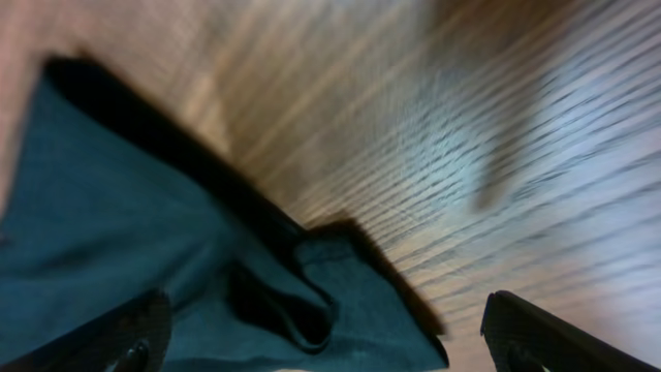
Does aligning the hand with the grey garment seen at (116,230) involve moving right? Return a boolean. false
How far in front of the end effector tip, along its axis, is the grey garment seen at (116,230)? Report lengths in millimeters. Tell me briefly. 53mm forward.
